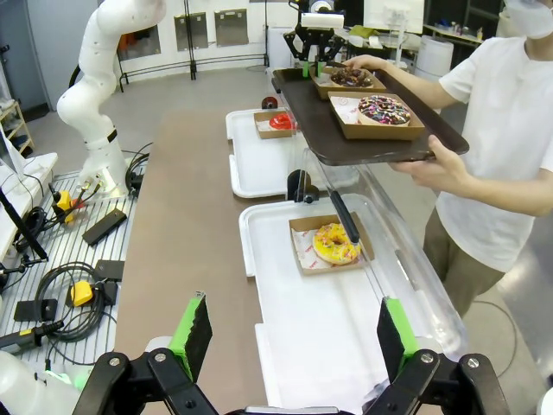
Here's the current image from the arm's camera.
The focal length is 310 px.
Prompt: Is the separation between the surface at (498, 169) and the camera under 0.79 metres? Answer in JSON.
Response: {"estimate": true}

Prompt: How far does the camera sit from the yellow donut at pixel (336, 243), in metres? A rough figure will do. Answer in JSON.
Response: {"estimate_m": 0.60}

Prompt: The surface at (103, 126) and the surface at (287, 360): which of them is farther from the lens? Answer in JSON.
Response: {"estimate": "surface at (103, 126)"}

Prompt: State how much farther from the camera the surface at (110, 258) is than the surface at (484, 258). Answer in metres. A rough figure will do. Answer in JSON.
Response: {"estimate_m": 0.12}

